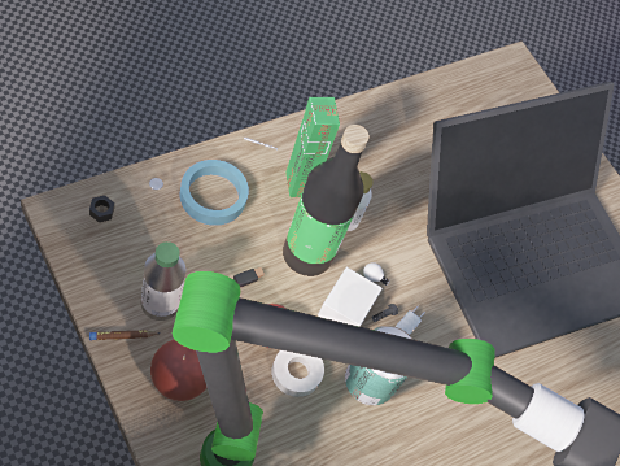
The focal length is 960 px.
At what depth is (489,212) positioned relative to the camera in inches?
58.03

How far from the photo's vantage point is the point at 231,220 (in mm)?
1401

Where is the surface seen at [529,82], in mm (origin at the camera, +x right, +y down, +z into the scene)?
(379, -259, 1659)

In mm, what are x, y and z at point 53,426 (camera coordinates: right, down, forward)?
(-540, 407, 2008)

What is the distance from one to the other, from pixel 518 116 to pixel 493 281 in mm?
245

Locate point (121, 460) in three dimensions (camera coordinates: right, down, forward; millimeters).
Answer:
(-396, 477, 2001)

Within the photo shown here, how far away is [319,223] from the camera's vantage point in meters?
1.261

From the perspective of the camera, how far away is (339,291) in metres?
1.338

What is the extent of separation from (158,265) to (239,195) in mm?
255

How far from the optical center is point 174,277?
121.5 cm

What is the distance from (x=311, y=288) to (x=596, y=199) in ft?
1.659

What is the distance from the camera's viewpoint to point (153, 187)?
1407mm

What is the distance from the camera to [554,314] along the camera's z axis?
142.3cm

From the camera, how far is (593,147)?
1500 mm

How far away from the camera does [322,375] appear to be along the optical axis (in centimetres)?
129.4
